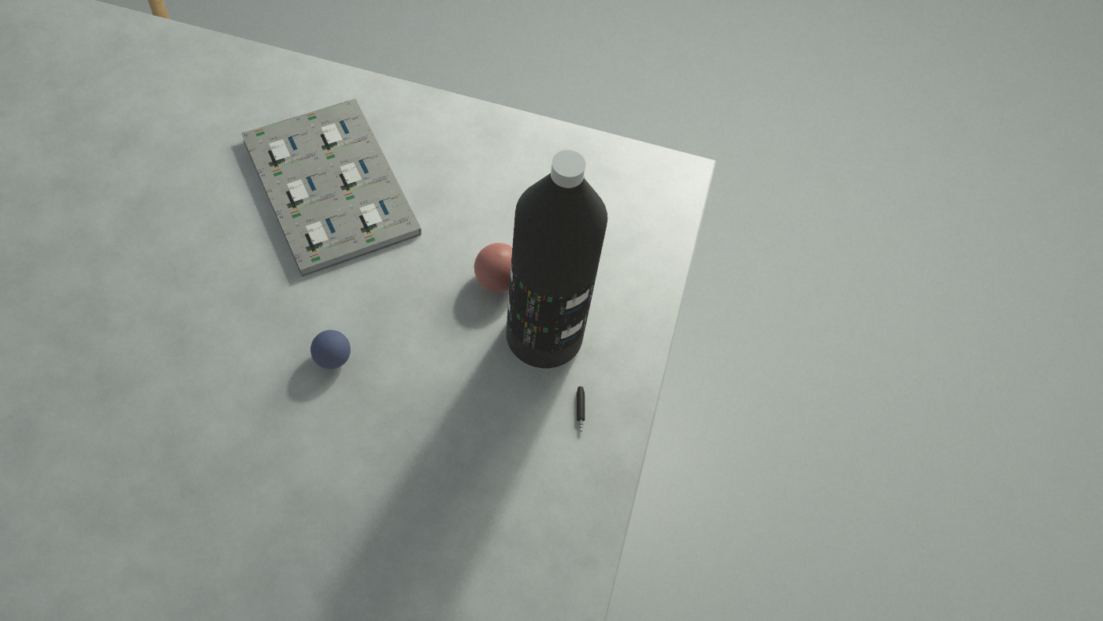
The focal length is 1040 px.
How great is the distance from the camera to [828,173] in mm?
2265

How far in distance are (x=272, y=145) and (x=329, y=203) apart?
11.4 centimetres

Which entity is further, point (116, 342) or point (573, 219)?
point (116, 342)

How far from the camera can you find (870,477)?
1.911m

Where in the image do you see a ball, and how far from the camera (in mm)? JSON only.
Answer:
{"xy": [330, 349], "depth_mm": 1109}

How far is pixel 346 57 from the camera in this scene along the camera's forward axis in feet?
7.644

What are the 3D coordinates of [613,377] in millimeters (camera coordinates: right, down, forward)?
(69, 75, 1163)

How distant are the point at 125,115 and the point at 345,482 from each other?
0.571 metres

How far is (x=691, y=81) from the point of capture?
2.371 metres

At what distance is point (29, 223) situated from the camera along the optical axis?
120.7 centimetres

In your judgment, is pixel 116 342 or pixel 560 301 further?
pixel 116 342

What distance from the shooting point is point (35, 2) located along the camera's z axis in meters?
1.379

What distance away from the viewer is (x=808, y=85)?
2392mm

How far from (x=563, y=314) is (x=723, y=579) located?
91.0 centimetres

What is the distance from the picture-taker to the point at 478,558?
1.049 meters

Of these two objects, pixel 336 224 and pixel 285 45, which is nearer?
pixel 336 224

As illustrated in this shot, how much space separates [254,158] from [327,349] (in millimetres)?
297

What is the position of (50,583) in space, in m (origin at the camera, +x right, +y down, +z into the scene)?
(-0.484, 0.264, 1.005)
